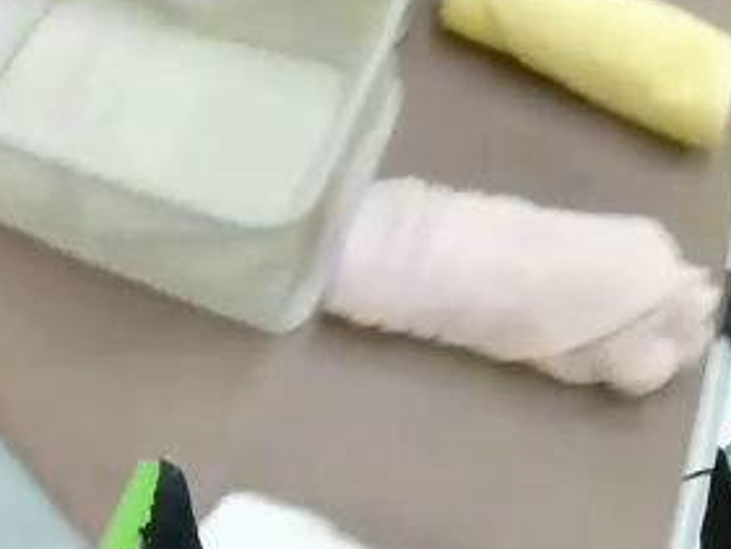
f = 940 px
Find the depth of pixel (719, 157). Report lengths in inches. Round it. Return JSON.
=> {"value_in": 27}
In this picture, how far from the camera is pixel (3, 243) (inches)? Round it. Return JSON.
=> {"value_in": 23}
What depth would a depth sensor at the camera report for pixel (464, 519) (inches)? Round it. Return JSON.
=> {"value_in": 22}
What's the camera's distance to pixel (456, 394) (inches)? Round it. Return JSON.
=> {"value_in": 23}
